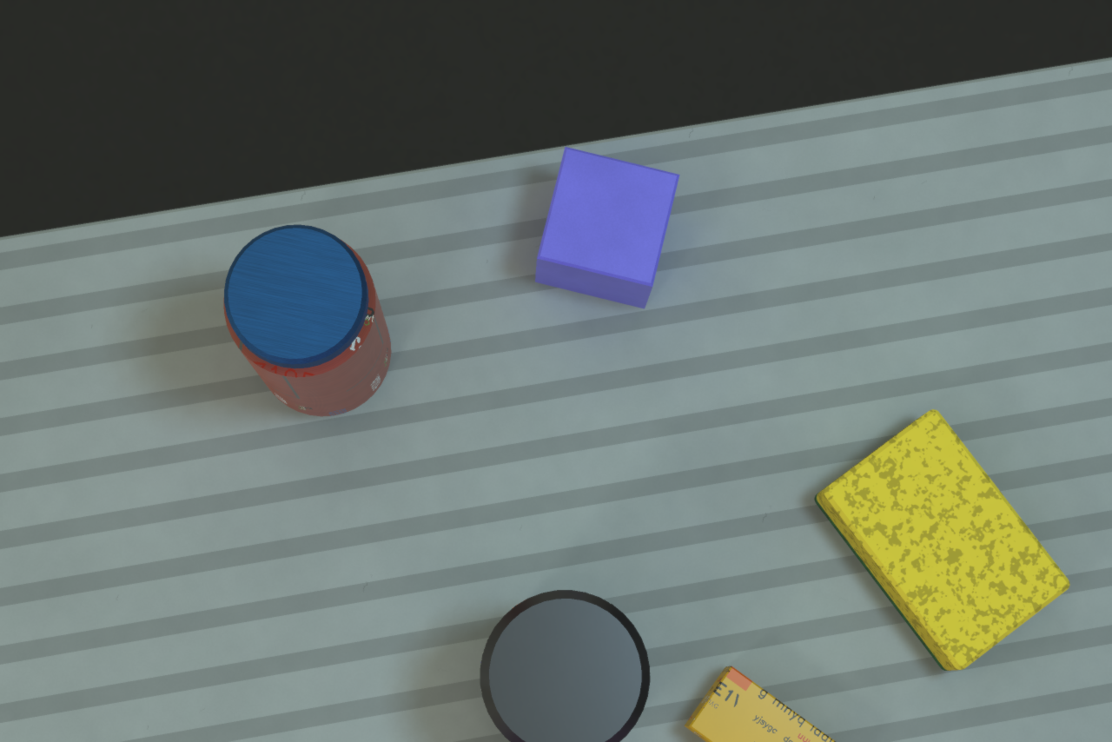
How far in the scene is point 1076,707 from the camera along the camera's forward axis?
38.24 inches

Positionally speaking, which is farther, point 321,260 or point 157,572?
point 157,572

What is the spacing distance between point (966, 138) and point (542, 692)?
1.220ft

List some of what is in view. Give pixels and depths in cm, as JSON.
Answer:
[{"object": "jar", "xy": [307, 319], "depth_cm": 84.4}, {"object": "sponge", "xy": [942, 542], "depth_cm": 94.9}]

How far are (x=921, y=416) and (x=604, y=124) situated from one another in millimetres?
940

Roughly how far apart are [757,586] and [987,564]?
0.366 feet

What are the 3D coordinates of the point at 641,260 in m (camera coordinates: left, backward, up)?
(-0.041, -0.944, 0.053)

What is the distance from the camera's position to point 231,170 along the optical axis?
1.84 meters

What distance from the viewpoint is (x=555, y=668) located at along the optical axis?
85.9 centimetres

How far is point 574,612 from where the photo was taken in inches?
33.98

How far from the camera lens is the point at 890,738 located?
38.05 inches

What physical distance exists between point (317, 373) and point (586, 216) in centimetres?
16.4

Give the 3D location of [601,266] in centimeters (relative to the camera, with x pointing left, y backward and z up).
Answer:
(-2.2, -94.3, 5.0)

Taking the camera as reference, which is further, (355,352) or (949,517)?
(949,517)

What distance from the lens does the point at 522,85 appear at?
73.23 inches

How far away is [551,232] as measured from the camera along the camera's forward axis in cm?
94.5

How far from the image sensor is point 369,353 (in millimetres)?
895
